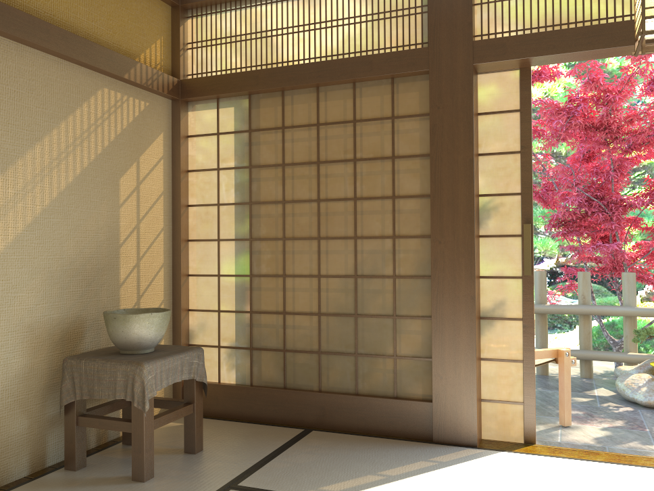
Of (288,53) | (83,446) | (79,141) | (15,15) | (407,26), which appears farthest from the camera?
(288,53)

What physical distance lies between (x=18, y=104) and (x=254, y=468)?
2244mm

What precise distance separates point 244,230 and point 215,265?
343mm

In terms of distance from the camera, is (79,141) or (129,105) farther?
(129,105)

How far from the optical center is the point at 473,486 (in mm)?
2885

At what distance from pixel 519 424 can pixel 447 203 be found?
1.39m

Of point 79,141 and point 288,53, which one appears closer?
point 79,141

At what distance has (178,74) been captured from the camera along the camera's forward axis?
4256 mm

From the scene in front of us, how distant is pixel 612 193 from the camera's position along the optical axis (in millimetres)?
5978

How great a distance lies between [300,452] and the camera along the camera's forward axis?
11.1 feet

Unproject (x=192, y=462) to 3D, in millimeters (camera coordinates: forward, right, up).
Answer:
(3250, -728, -1173)

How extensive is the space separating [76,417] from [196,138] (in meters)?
2.06

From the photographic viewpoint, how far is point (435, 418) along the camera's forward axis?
11.7 ft

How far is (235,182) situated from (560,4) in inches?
91.2

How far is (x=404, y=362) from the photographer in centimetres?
373

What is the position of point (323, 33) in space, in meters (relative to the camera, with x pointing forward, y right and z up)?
(3.94, -0.02, 1.40)

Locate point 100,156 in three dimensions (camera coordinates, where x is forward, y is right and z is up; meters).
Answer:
(3.62, -1.37, 0.54)

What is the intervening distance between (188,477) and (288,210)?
1776mm

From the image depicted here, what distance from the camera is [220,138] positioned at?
4231 mm

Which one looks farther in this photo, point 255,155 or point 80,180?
point 255,155

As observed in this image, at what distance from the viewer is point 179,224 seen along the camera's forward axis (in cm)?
425

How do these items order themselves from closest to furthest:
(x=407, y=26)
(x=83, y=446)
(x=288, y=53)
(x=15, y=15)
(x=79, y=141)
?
(x=15, y=15), (x=83, y=446), (x=79, y=141), (x=407, y=26), (x=288, y=53)

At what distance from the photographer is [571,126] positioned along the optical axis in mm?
5705
